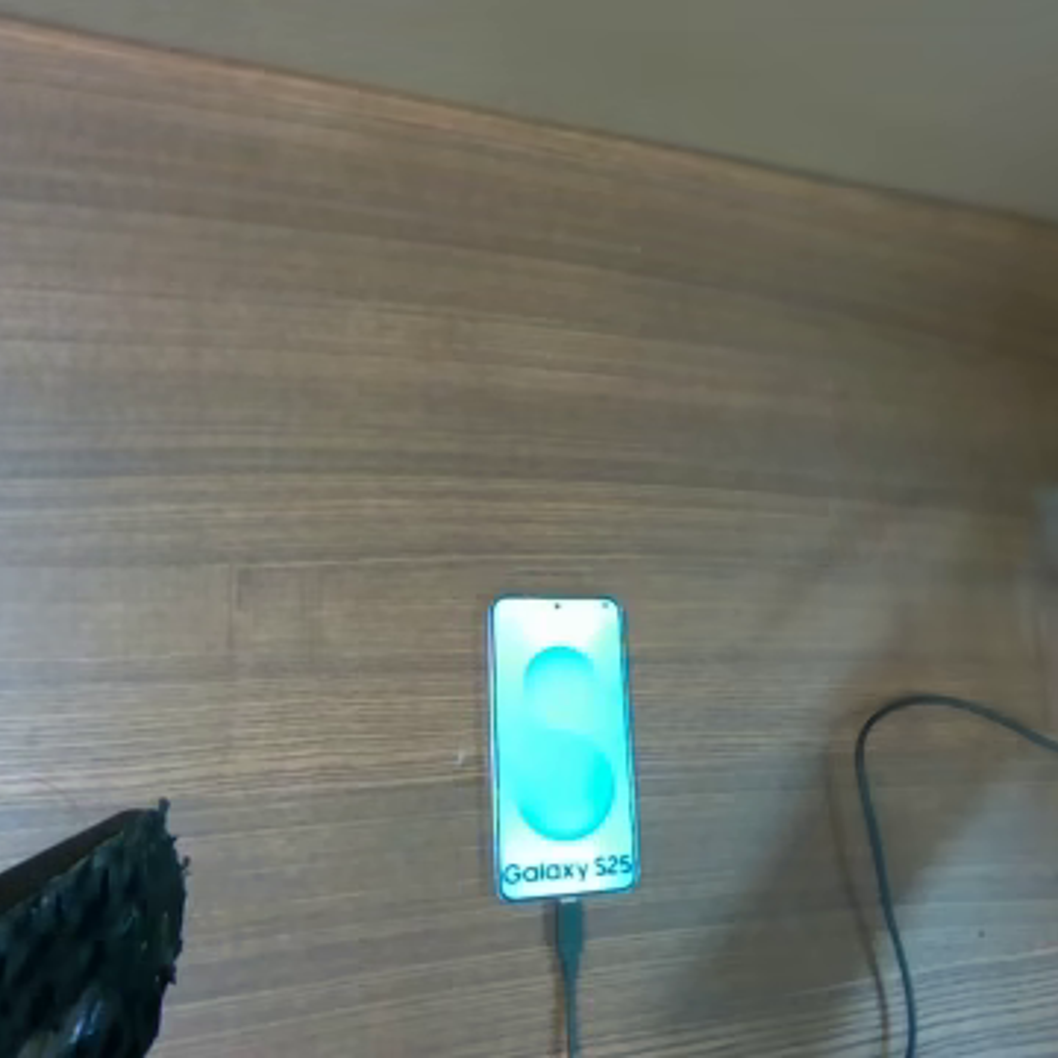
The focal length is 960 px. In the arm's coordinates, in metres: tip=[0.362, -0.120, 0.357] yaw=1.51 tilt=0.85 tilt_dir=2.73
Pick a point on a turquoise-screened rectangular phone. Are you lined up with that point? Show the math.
Turquoise-screened rectangular phone: at (559, 636)
Going straight down, the gripper lands at: (334, 857)
Error right in the picture ≈ 0.099 m
Error up in the picture ≈ 0.108 m
Picture right, in the arm's axes = (cos(yaw), sin(yaw)) = (cos(1.51), sin(1.51)) = (0.061, 0.998)
Picture up, in the arm's axes = (-sin(yaw), cos(yaw)) = (-0.998, 0.061)
Move = error right * picture right + error up * picture up = 0.099 * (0.061, 0.998) + 0.108 * (-0.998, 0.061) = (-0.102, 0.105) m
Target = tip + move = (0.362, -0.120) + (-0.102, 0.105) = (0.260, -0.015) m
Distance to move = sqrt((-0.102)^2 + 0.105^2) = 0.146 m
Lined up (within 0.02 m)? 0.146 >= 0.02, so no
